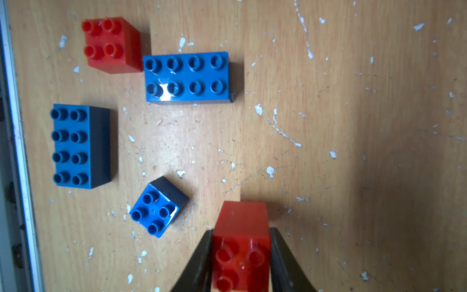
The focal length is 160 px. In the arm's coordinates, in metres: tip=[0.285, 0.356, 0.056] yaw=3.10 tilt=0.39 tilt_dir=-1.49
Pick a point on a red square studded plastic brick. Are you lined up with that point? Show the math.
Red square studded plastic brick: at (240, 255)
Going straight down, the gripper lands at: (237, 238)
Error right in the picture ≈ 0.002 m
Error up in the picture ≈ -0.002 m
Picture right, in the arm's axes = (cos(yaw), sin(yaw)) = (cos(3.10), sin(3.10)) = (-0.999, 0.042)
Picture up, in the arm's axes = (-sin(yaw), cos(yaw)) = (-0.042, -0.999)
Move = error right × picture right + error up × picture up = 0.002 × (-0.999, 0.042) + (-0.002) × (-0.042, -0.999) = (-0.002, 0.002) m
Target = tip + move = (0.285, 0.356) + (-0.002, 0.002) = (0.283, 0.358) m
Distance to move = √((-0.002)² + 0.002²) = 0.003 m
Lined up (within 0.02 m)? 0.003 < 0.02, so yes
